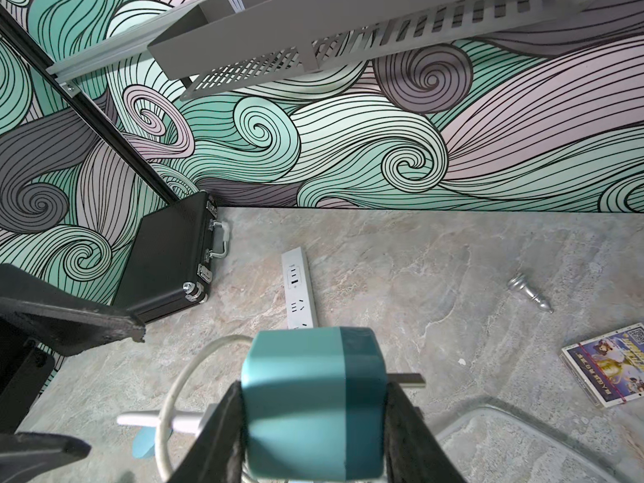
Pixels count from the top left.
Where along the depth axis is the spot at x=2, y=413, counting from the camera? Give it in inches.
Around 5.7 in

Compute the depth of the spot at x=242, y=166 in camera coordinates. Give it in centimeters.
Around 65.9 cm

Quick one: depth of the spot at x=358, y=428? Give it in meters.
Around 0.074 m

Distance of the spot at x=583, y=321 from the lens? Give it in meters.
Around 0.375 m

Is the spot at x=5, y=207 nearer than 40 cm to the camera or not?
No

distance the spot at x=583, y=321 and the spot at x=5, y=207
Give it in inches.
Around 39.5 in

